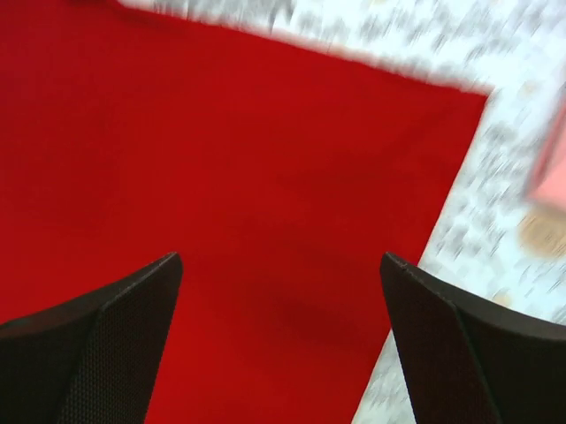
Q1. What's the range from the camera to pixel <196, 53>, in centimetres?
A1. 35.8 cm

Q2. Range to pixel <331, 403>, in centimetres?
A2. 28.8 cm

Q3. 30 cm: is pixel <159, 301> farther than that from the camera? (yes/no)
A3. no

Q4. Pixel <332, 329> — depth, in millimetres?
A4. 296 mm

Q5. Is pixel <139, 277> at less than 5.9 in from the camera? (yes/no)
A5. yes

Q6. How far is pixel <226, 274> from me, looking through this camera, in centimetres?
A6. 31.9 cm

